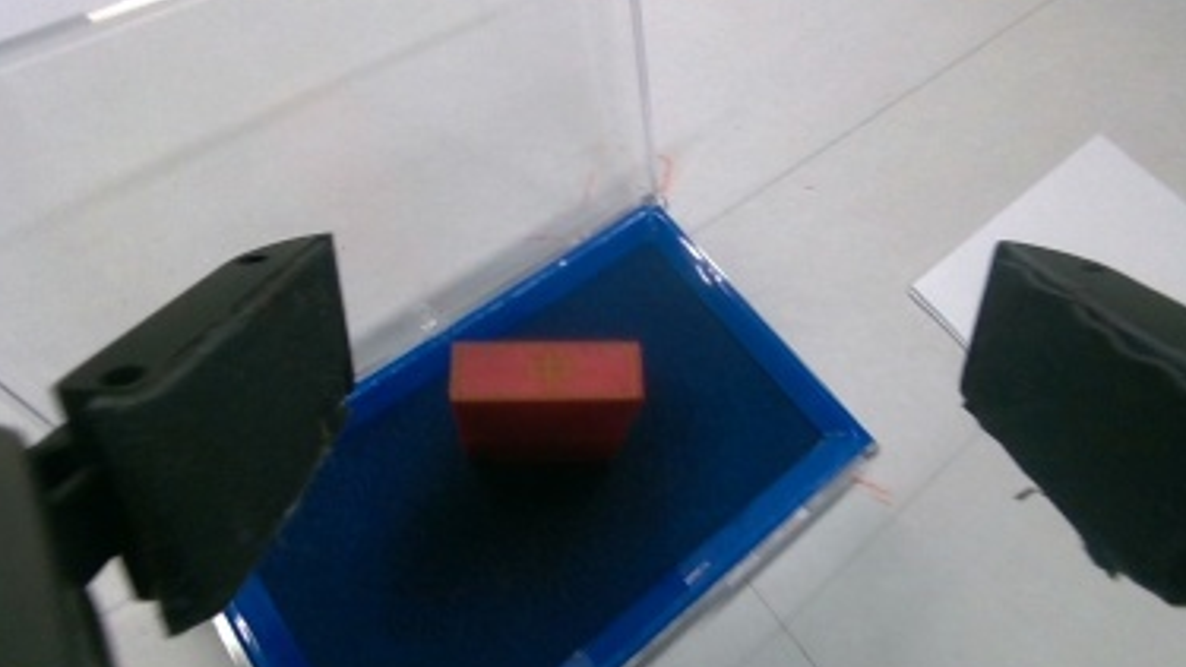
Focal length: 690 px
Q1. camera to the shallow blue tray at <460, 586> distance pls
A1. 0.140 meters from the camera.

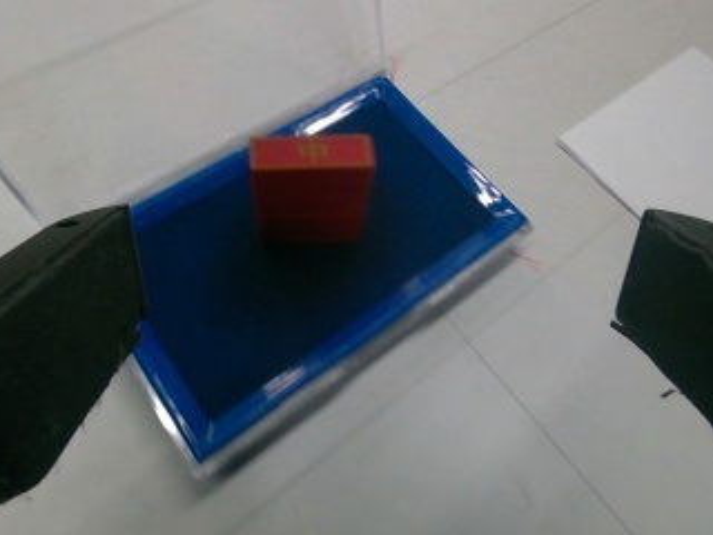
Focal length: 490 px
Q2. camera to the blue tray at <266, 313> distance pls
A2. 0.151 meters from the camera.

